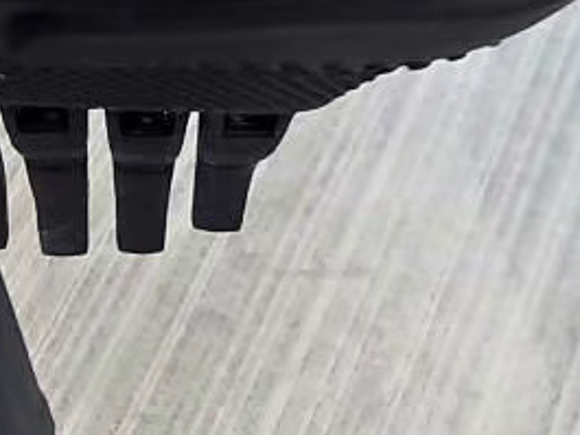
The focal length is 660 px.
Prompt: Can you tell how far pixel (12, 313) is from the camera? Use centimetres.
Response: 7.3 centimetres from the camera.

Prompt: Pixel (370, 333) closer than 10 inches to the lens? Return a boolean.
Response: False

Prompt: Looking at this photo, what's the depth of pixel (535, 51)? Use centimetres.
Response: Looks like 69.2 centimetres.

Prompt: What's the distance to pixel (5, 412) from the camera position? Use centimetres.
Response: I'd estimate 6.7 centimetres.

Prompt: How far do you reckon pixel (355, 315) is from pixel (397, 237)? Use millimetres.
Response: Around 77 millimetres.

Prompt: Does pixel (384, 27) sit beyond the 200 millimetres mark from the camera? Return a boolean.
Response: False

